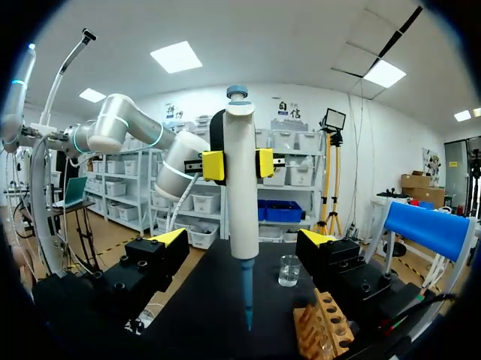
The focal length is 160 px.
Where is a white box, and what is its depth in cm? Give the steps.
Position in the image: (207, 202)
Edges: (205, 193), (205, 213)
Size in the image = 213 - 193 = 20 px
True size ~ 25.4 cm
Depth = focal length * true size / size in the image = 160 * 25.4 / 20 = 203.2 cm
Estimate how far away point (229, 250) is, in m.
0.603
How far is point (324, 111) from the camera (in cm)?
223.8
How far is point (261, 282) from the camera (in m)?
0.394
